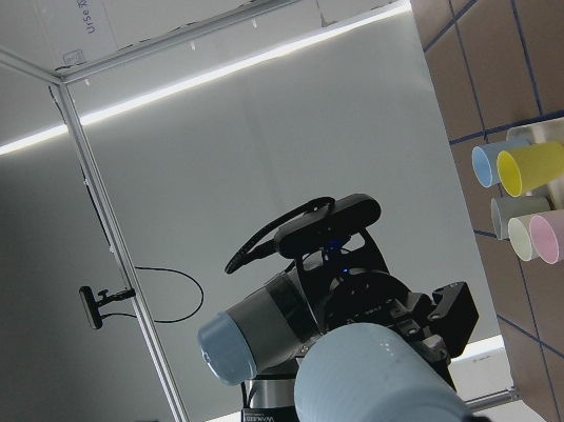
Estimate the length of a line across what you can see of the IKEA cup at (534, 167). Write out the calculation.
Real size: about 6.5 cm
Edge pixels: (525, 146), (542, 184)
Apparent size = sqrt((542 - 525)^2 + (184 - 146)^2) = 42 px
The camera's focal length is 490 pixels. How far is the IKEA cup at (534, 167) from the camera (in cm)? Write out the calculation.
Depth = focal length * real size / apparent size = 490 * 6.5 / 42 = 75.8 cm
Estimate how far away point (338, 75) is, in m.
2.412
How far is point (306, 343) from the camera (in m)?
0.496
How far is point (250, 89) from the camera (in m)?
2.448
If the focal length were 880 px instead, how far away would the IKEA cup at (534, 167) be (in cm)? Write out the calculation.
Depth = focal length * real size / apparent size = 880 * 6.5 / 42 = 136.2 cm
